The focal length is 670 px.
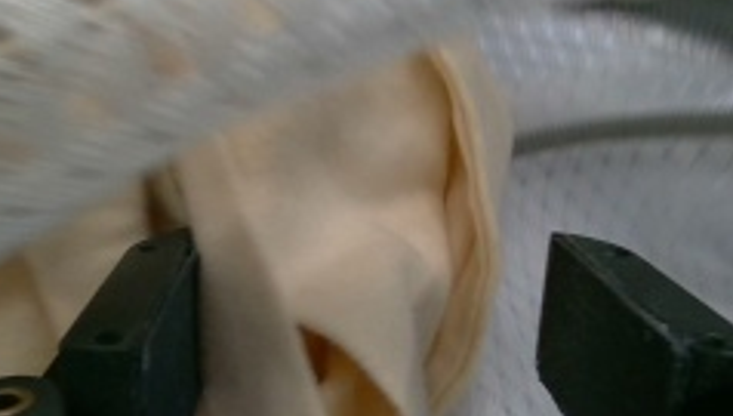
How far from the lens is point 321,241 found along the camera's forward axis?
103 mm

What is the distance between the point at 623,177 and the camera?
0.205 meters

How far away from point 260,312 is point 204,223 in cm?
1.6

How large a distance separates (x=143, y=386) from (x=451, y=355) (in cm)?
6.5

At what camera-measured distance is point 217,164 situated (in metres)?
0.099

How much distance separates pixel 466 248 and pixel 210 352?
5.1 centimetres

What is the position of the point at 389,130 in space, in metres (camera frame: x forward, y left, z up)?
(0.121, -0.004, 0.013)

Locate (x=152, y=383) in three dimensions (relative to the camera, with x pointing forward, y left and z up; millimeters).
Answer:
(73, 24, -20)

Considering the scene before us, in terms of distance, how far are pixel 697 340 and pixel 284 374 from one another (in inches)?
2.07

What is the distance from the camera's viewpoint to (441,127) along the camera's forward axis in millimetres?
129

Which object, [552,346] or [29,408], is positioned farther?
[552,346]

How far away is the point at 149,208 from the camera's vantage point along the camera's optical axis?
108mm

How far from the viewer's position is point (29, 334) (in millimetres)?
107

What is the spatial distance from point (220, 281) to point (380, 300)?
0.024 metres

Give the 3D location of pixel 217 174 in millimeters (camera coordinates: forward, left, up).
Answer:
(99, 22, 5)

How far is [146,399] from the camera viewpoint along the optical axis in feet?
0.230

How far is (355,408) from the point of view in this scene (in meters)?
0.105

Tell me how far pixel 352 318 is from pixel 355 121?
3.6 centimetres

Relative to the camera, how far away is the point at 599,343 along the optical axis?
0.293ft

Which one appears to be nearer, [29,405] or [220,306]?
[29,405]

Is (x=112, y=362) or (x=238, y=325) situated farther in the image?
(x=238, y=325)
